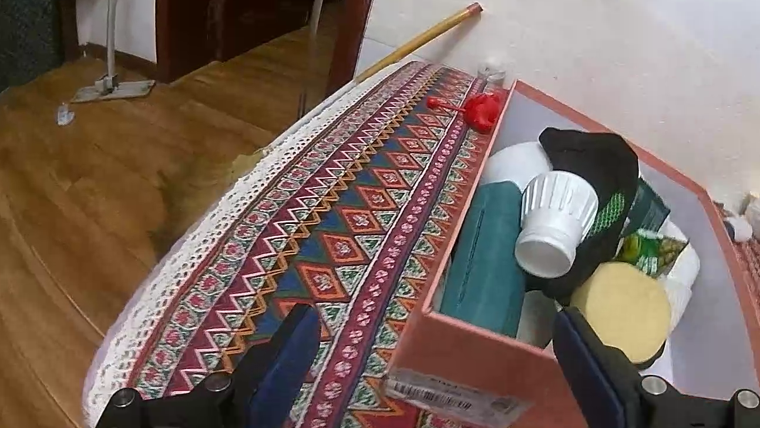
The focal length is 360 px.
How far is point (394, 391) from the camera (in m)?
0.215
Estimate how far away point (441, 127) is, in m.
0.493
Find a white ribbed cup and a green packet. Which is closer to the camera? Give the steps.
White ribbed cup: at (552, 225), depth: about 22.0 cm
Green packet: at (649, 248), depth: about 25.6 cm
Comparison: 22.0 < 25.6
Answer: white ribbed cup
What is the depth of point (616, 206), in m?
0.251
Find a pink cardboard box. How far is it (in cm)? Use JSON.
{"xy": [466, 343], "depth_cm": 15.5}
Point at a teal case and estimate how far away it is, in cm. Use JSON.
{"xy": [484, 260], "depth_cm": 23.0}
